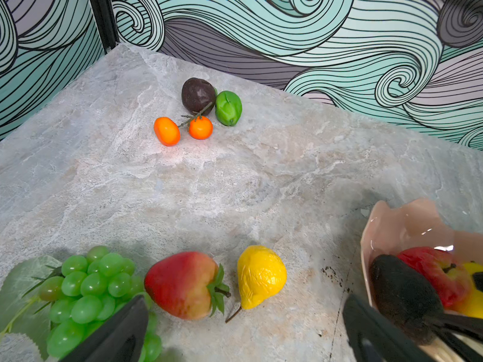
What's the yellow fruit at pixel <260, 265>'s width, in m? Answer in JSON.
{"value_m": 0.051}
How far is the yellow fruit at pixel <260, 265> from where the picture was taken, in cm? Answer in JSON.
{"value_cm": 20.7}
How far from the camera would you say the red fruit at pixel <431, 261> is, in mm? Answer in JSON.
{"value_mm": 236}
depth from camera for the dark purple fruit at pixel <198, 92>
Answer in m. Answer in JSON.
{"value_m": 0.353}
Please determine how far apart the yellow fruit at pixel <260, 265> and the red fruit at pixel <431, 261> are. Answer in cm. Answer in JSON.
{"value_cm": 20.3}
